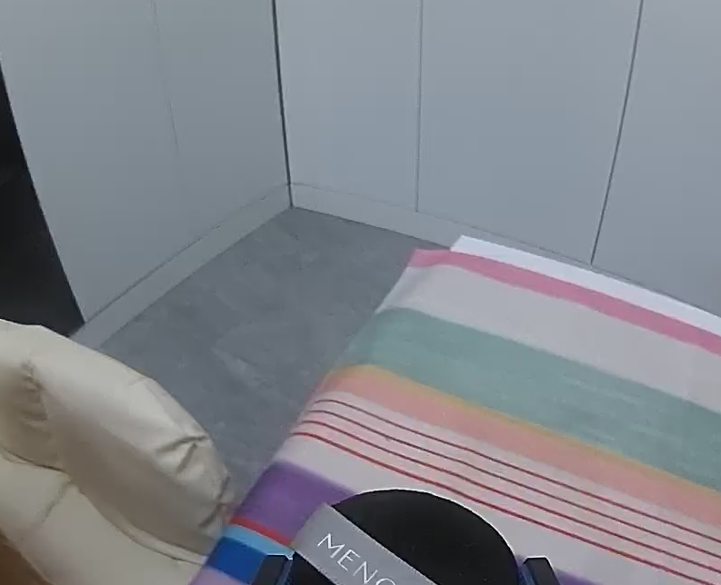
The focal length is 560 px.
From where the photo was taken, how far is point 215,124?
134.2 centimetres

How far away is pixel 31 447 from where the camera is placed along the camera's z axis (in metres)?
0.408

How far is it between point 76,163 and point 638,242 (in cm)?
120.7

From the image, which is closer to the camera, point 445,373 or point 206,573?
point 206,573

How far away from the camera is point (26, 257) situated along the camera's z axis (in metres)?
0.995

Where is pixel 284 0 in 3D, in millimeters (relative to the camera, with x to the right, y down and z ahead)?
(-207, -785, 1329)

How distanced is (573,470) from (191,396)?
0.868 m

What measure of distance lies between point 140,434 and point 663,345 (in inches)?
17.16

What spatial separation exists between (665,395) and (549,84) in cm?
87.7

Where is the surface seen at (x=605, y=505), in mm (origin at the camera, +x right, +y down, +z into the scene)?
(162, 135, 324)

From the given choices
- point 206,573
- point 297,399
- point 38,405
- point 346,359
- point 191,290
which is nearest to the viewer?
point 206,573

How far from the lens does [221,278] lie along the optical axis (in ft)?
4.582

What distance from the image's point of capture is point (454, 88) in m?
1.220

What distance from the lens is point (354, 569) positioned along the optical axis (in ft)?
0.346

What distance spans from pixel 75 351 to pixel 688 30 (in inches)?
43.27

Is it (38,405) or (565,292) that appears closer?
(38,405)

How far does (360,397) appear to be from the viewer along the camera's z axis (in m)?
0.413

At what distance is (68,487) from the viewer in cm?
40.9

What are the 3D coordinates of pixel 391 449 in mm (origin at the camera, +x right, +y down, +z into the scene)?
(21, 107, 372)

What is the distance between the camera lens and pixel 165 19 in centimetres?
109.6

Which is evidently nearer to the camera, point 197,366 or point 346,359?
point 346,359

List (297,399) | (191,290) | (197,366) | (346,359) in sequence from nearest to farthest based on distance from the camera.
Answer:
(346,359)
(297,399)
(197,366)
(191,290)

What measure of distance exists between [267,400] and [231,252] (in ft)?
1.917
